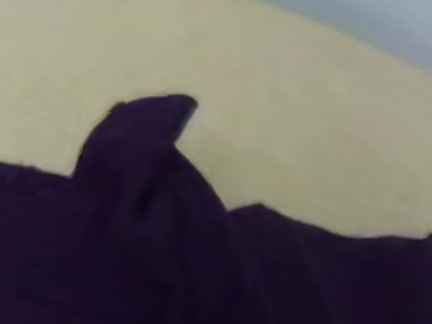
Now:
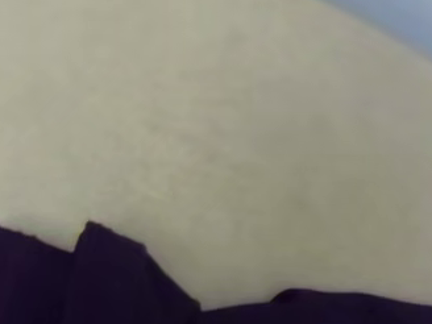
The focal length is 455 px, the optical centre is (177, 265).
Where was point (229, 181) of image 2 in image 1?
[209, 153]
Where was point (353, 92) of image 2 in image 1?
[311, 80]
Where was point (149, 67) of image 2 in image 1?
[130, 71]
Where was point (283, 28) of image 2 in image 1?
[243, 34]
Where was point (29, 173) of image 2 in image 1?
[34, 156]
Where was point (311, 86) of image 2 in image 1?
[272, 77]
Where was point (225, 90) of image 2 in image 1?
[197, 84]
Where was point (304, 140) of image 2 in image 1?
[271, 119]
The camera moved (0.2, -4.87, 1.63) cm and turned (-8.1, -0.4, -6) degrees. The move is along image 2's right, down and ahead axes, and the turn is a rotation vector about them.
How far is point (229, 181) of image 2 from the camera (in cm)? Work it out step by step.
Match in image 1: (209, 153)
Lens distortion: small
Without the rotation = (209, 153) rotated by (8.1, 0.4, 6) degrees = (229, 86)
Shift in y = 86 - 181 = -95 px
Pixels from centre = 86 - 265 = -179 px
Depth = (focal length * move down - pixels from centre * move ahead) / shift = (455 * (-4.87) - (-179) * 1.63) / (-95) = (-2215.85 - (-291.77)) / (-95) = -1924.08 / (-95) = 20.3 cm
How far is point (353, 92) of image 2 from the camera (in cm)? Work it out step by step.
Match in image 1: (311, 80)
Lens distortion: too large to triangulate
Estimated depth ~ 23.4 cm
